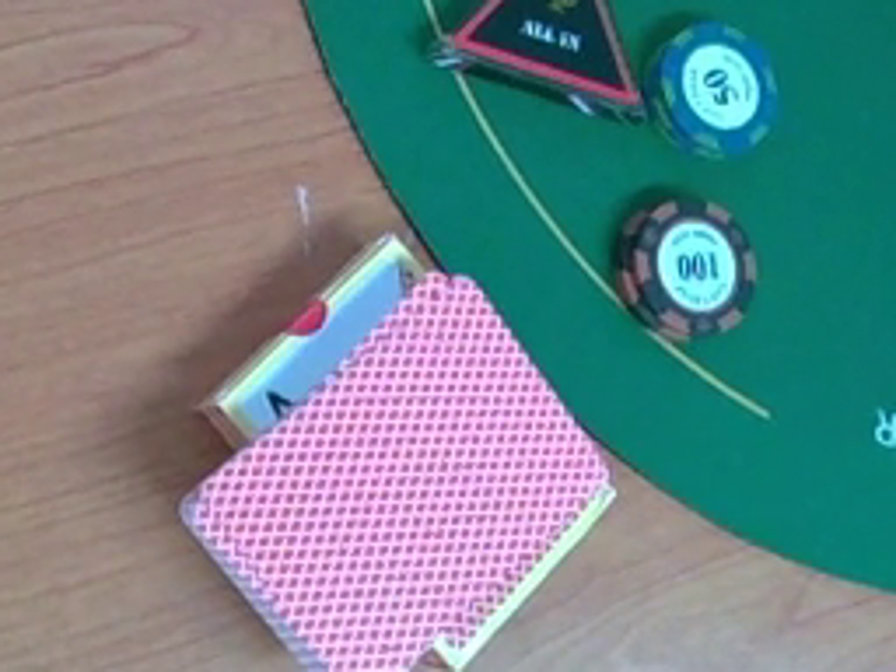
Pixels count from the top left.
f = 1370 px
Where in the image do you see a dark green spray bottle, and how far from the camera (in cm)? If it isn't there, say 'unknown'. unknown
